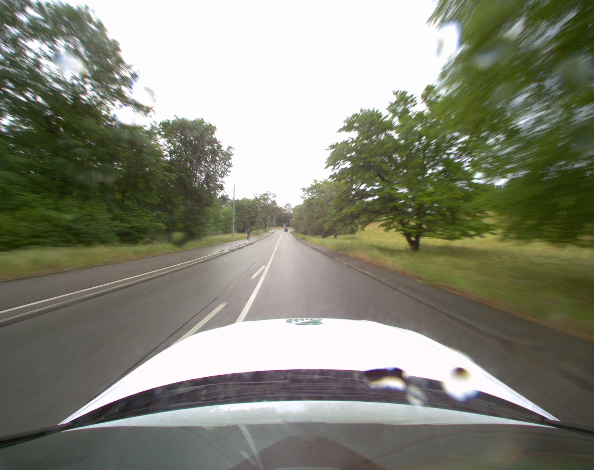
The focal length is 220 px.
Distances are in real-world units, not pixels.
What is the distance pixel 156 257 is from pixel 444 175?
64.5 ft

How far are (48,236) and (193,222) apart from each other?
581 inches

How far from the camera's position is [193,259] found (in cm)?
1260

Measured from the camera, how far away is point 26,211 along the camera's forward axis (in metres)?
10.7

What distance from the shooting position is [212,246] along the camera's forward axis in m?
22.1

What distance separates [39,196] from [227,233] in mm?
35456

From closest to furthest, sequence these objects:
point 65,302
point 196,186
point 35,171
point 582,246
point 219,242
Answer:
point 65,302 → point 582,246 → point 35,171 → point 196,186 → point 219,242

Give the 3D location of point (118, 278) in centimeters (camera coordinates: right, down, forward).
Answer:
(-604, 145, 734)

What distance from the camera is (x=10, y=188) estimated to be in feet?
34.5

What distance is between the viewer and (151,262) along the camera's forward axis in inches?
427

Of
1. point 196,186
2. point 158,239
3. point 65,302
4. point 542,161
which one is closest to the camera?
point 65,302

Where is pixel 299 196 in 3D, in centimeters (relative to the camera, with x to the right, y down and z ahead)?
(-35, -851, 5123)

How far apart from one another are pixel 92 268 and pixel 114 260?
1.69 metres

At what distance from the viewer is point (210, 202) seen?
26.8m

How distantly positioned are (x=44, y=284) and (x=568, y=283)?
1426cm

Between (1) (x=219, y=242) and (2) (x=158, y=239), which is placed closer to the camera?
(2) (x=158, y=239)

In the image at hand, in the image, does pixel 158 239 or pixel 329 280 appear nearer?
pixel 329 280

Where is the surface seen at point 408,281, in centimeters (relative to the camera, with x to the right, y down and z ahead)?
(325, 144, 673)

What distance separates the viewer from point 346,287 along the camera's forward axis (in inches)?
251

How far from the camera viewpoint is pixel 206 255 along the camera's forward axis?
1506 cm

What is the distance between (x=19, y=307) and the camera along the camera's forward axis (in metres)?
4.57

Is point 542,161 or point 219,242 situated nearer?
point 542,161

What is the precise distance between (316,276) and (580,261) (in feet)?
40.0
